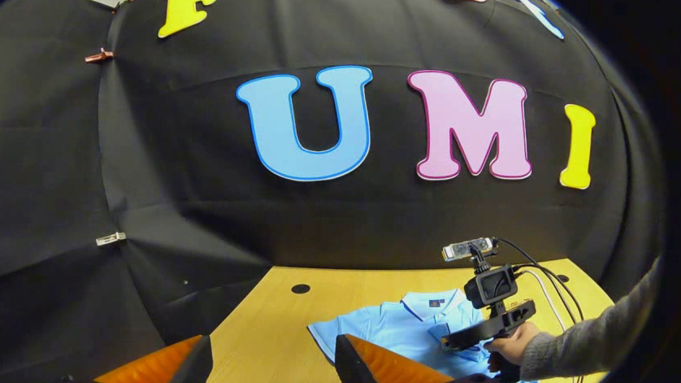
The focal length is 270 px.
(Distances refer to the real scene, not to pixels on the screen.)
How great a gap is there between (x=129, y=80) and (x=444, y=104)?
0.911 m

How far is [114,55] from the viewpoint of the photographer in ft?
1.735

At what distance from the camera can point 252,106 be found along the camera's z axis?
0.602m

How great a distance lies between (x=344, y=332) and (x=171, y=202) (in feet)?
2.095

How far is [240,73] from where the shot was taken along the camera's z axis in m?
0.583

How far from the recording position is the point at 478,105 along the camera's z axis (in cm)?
57.6

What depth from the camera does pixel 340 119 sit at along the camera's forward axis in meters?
0.609

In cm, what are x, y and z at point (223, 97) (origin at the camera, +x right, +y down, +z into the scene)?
(-28.8, -29.4, 59.8)

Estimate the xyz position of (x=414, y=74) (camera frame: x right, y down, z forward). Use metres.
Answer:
(0.201, -0.330, 0.577)

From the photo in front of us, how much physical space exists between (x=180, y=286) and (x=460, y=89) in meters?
1.029

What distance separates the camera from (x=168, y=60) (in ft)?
1.848

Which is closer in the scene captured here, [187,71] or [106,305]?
[106,305]

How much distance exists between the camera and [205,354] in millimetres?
105

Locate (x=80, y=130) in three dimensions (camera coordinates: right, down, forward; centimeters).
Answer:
(-67.6, -23.0, 42.1)

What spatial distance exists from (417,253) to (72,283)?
3.116ft

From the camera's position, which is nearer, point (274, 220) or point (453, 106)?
point (453, 106)

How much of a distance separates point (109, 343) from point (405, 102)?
1079mm

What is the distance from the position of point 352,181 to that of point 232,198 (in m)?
0.338

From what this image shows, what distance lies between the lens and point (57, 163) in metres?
0.347

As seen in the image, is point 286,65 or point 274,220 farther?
point 274,220

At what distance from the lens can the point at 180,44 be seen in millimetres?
555
